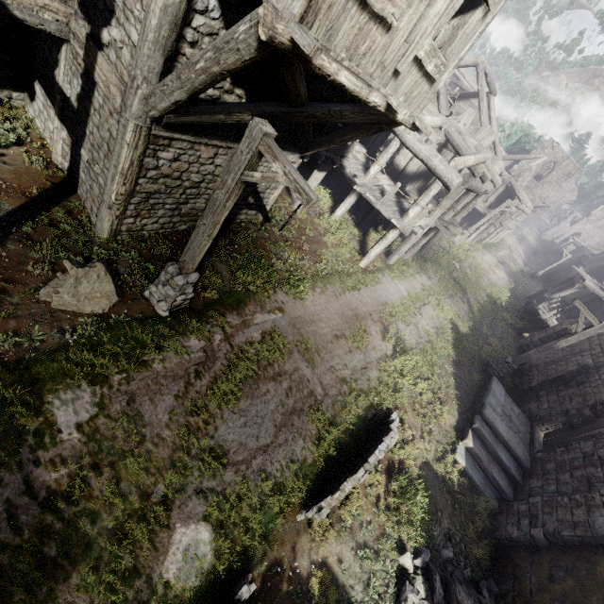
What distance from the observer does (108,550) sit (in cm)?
457

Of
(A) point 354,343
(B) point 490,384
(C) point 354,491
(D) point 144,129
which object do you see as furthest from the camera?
(B) point 490,384

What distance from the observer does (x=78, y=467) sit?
16.1 feet

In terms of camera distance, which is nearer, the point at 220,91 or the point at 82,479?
the point at 82,479

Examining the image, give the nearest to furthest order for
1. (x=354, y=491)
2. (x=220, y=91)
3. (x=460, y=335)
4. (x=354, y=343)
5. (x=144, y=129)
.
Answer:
(x=144, y=129) < (x=220, y=91) < (x=354, y=491) < (x=354, y=343) < (x=460, y=335)

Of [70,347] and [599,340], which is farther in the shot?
[599,340]

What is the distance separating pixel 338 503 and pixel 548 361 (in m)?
15.7

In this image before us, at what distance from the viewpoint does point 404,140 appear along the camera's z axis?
37.3 feet

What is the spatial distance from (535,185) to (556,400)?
138 feet

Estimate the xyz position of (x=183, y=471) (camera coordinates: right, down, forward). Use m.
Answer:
(-2.15, 3.08, 5.49)

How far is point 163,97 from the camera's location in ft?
16.7

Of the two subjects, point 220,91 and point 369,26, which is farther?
point 220,91

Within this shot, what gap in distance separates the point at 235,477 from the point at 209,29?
8154 millimetres

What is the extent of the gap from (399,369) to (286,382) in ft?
15.7

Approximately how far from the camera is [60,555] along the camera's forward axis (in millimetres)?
4332

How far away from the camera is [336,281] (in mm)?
11375

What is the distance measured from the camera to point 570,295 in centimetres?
3112

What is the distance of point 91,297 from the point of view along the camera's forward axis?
21.0 ft

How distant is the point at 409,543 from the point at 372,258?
9623mm

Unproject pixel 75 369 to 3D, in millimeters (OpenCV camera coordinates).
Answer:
(-4207, 1251, 5598)

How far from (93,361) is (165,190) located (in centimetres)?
424

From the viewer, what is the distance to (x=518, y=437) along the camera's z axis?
38.2 feet

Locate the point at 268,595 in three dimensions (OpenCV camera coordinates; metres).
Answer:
(-0.61, 5.30, 5.46)
